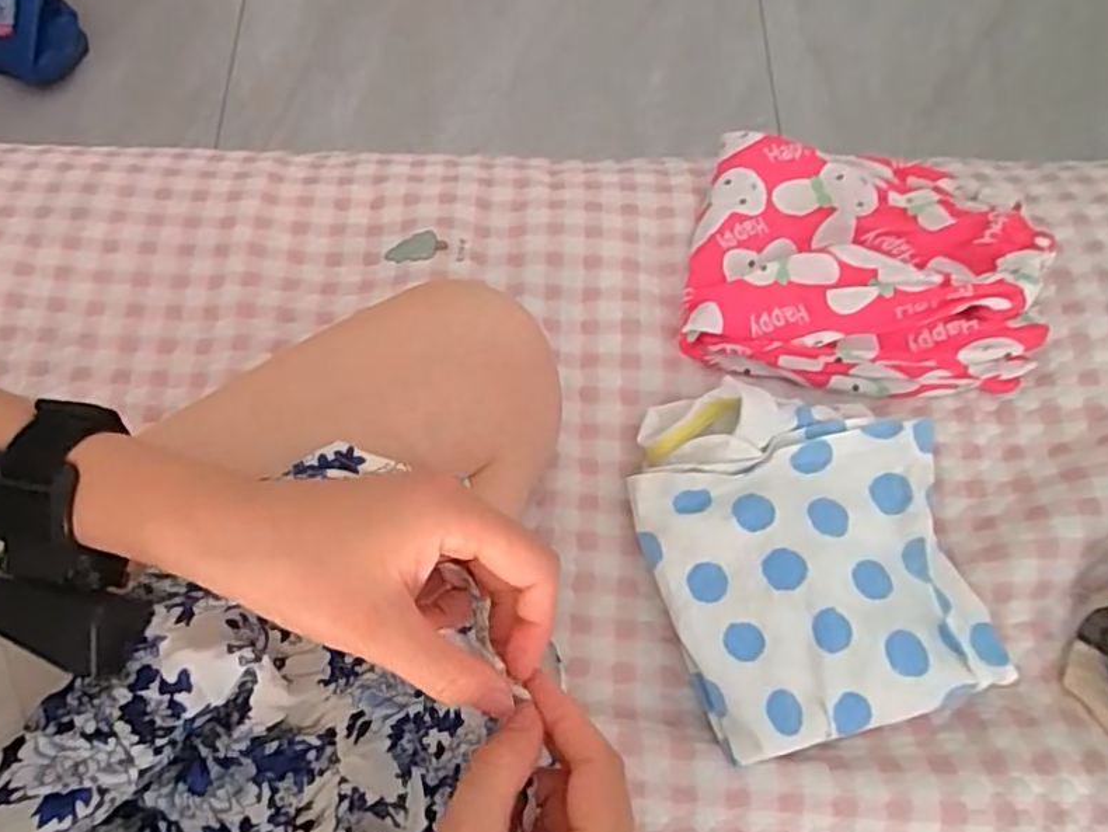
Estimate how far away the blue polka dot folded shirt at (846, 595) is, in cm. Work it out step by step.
Edges: (728, 377), (854, 736)
True size ≈ 20.9 cm
Apparent size = √((854 - 728)² + (736 - 377)²) = 380 px
Focal length ≈ 810 px
Depth = focal length × true size / apparent size = 810 × 20.9 / 380 = 44.5 cm
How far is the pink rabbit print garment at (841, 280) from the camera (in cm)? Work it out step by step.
Edges: (687, 263), (1048, 332)
True size ≈ 23.1 cm
Apparent size = √((1048 - 687)² + (332 - 263)²) = 368 px
Depth = focal length × true size / apparent size = 810 × 23.1 / 368 = 50.8 cm
